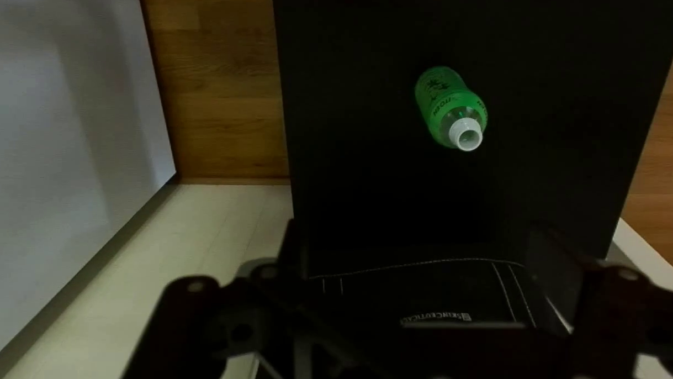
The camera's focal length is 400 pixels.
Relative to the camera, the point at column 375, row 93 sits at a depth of 23.6 inches.
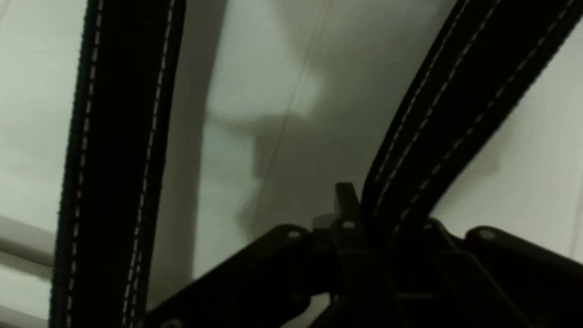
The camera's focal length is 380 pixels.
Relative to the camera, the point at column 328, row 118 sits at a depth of 8.1 inches.
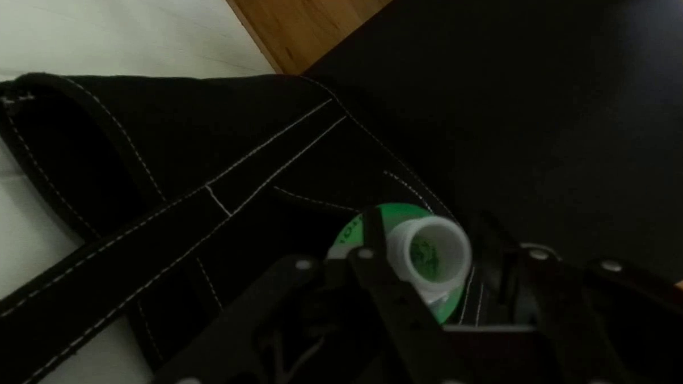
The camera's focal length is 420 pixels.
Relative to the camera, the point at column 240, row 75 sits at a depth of 31.6 inches.
